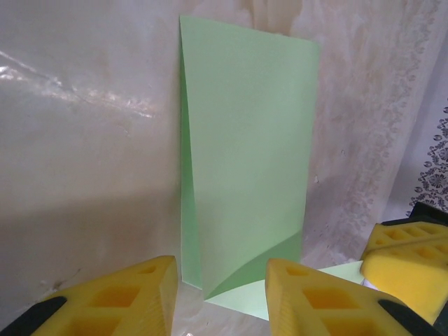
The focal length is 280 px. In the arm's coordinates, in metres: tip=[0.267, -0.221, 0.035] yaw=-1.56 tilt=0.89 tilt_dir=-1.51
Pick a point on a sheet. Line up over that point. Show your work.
Sheet: at (245, 155)
Where the gripper would land: (178, 244)
Gap right in the picture ≈ 0.037 m
Gap up in the picture ≈ 0.028 m
Picture right, in the arm's axes = (cos(yaw), sin(yaw)) = (cos(-1.56), sin(-1.56)) = (0.011, -1.000)
Picture up, in the arm's axes = (-sin(yaw), cos(yaw)) = (1.000, 0.011)
Move = gap right × picture right + gap up × picture up = 0.037 × (0.011, -1.000) + 0.028 × (1.000, 0.011) = (0.028, -0.037) m
New position = tip + move = (0.267, -0.221) + (0.028, -0.037) = (0.295, -0.258) m
Length of the move = √(0.028² + (-0.037)²) = 0.046 m
Lined up before the move (within 0.02 m)? 0.046 ≥ 0.02, so no
